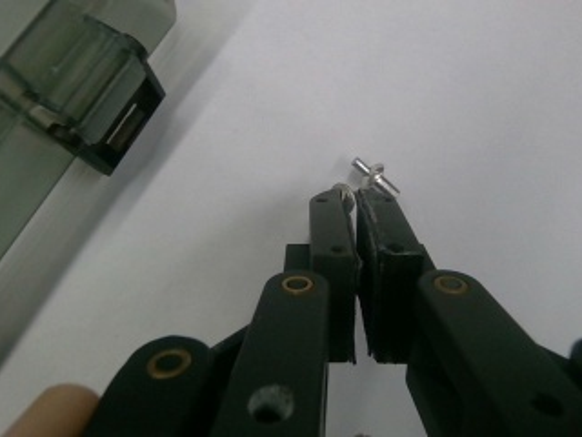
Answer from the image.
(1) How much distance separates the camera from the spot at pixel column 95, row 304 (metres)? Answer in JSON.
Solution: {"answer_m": 0.104}
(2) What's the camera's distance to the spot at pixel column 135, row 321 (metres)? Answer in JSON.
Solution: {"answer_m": 0.105}
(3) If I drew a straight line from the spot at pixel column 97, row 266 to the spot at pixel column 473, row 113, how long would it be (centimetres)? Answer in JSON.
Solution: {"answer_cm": 12.3}
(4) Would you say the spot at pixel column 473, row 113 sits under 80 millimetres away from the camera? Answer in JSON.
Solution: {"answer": false}
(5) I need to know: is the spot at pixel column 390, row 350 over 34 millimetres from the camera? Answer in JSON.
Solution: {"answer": true}
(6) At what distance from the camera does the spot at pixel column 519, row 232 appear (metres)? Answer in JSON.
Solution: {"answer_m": 0.125}
